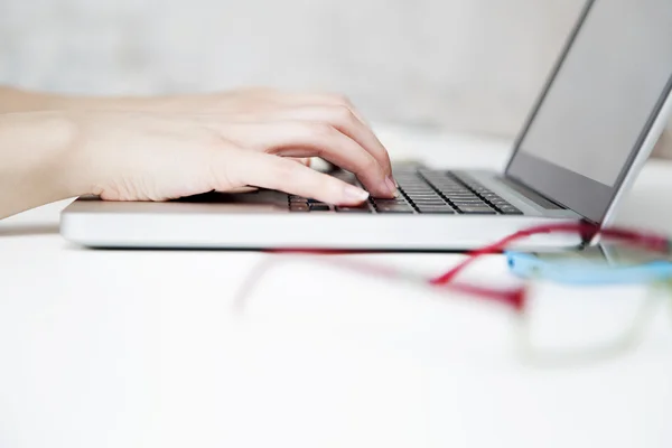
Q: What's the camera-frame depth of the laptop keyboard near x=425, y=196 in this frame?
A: ~51.4cm
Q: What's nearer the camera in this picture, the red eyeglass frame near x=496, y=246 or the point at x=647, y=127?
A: the red eyeglass frame near x=496, y=246
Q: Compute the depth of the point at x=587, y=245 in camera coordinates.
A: ~45.5cm
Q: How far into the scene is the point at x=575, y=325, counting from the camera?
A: ~38.6cm
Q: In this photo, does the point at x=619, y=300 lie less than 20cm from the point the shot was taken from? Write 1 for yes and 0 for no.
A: 0
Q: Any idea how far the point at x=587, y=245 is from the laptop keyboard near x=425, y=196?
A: ~8.6cm
